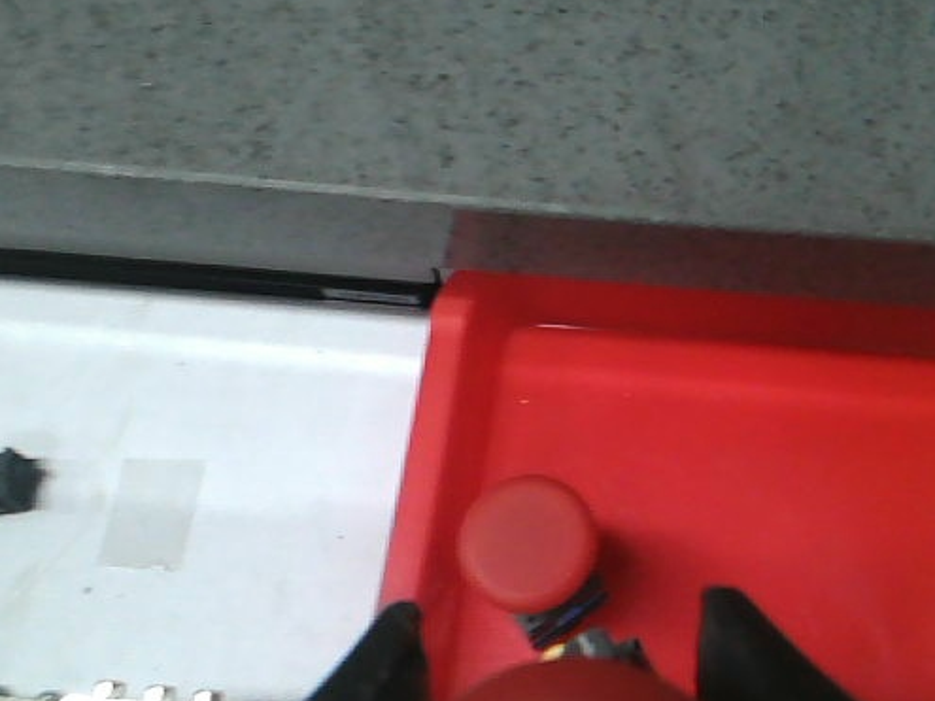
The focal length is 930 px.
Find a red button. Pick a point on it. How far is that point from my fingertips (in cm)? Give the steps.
Where the fingertips would meet: at (576, 670), depth ~ 11.7 cm
Red button: at (527, 535), depth ~ 25.2 cm
Ahead = object depth - fingertip depth = 25.2 - 11.7 = 13.5 cm
Right of the fingertips ~ -1.0 cm
Down from the fingertips ~ 0.1 cm
Distance = sqrt(ahead**2 + right**2 + down**2) = sqrt(13.5**2 + (-1.0)**2 + 0.1**2) = 13.5 cm
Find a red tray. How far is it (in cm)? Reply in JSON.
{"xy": [926, 484], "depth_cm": 32.8}
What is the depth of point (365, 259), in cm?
31.0
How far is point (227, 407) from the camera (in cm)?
35.4
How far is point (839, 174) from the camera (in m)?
0.272
